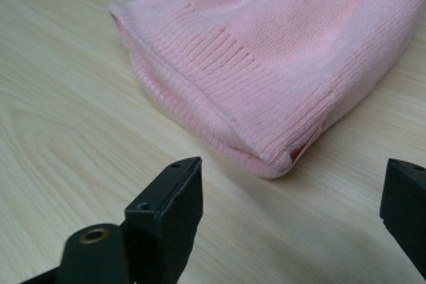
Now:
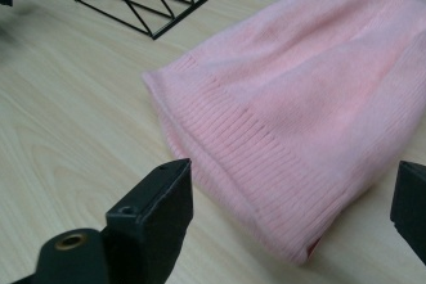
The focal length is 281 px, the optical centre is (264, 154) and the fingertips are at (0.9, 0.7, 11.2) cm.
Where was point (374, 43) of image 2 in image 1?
out of view
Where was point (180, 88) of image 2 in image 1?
[152, 16]
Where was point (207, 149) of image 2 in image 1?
[181, 72]
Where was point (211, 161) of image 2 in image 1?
[184, 81]
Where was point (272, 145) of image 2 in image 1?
[252, 67]
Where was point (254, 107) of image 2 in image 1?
[231, 26]
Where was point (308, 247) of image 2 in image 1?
[291, 152]
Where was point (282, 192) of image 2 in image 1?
[263, 103]
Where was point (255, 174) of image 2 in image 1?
[234, 92]
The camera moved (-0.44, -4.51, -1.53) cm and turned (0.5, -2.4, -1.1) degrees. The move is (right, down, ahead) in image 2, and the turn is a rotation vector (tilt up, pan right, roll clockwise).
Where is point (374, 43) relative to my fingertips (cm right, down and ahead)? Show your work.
In image 1: out of view, so can't triangulate
Depth by eye ~ 19.2 cm
Right of the camera = (x - centre x) * depth / focal length = (374 - 264) * 19.2 / 281 = 7.5 cm
Down from the camera = (y - centre y) * depth / focal length = (43 - 154) * 19.2 / 281 = -7.6 cm
Offset = (right, down, depth) - fingertips = (7.5, -7.6, 19.2) - (0.9, 0.7, 11.2) = (6.6, -8.3, 8.0) cm
If I closed now, would that point be between the fingertips? no
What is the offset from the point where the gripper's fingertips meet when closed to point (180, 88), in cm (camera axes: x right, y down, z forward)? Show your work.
In image 1: (152, 16)
Lens distortion: small
With the camera's turn undone = (152, 16) rotated by (-0.5, 2.4, 1.1) degrees = (168, 19)
Parallax in y = 19 - 88 = -69 px
Pixels from centre = 19 - 154 = -135 px
Depth = (focal length * move down - pixels from centre * move ahead) / parallax = (281 * (-4.51) - (-135) * (-1.53)) / (-69) = (-1267.31 - 206.55) / (-69) = -1473.86 / (-69) = 21.4 cm
Right of the camera = (x - centre x) * depth / focal length = (180 - 264) * 21.4 / 281 = -6.4 cm
Down from the camera = (y - centre y) * depth / focal length = (88 - 154) * 21.4 / 281 = -5.0 cm
Offset = (right, down, depth) - fingertips = (-6.4, -5.0, 21.4) - (0.9, 0.7, 11.2) = (-7.3, -5.7, 10.2) cm
If I closed now, would that point be between the fingertips? no
